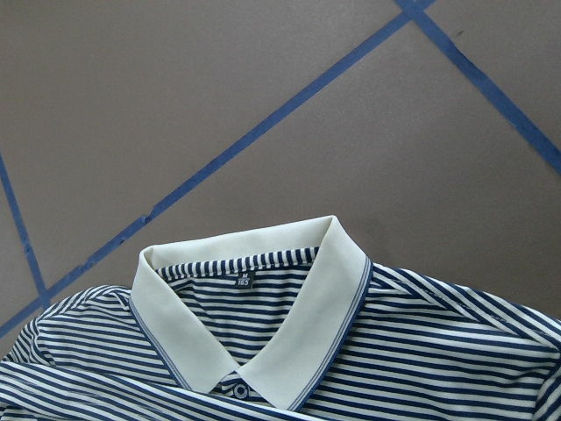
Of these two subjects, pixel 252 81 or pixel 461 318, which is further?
pixel 252 81

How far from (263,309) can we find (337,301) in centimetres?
5.3

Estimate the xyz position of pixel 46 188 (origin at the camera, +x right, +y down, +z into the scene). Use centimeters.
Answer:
(-23.0, -2.1, 39.5)

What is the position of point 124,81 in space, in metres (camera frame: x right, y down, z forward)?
(-0.151, -0.123, 0.388)

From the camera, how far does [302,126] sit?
0.311m

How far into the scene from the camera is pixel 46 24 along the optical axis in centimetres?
45.0

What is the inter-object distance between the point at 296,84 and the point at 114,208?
7.54 inches

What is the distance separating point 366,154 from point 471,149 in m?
0.067

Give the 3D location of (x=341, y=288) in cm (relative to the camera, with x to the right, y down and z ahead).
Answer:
(3.8, 5.0, 25.5)

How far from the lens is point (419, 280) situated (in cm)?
24.5

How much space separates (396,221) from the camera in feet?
0.889

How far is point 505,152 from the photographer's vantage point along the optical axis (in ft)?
0.840

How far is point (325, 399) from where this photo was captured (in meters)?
0.253

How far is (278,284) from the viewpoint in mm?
275

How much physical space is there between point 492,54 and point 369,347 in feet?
0.687

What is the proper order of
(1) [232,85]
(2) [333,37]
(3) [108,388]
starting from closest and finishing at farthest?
(3) [108,388]
(2) [333,37]
(1) [232,85]

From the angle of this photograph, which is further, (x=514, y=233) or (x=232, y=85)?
(x=232, y=85)

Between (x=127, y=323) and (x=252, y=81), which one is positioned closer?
(x=127, y=323)

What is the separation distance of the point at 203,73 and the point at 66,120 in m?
0.159

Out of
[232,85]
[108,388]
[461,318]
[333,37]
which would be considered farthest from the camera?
[232,85]

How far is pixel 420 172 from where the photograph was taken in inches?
10.72

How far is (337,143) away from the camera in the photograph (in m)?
0.298

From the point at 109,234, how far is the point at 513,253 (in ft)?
1.020
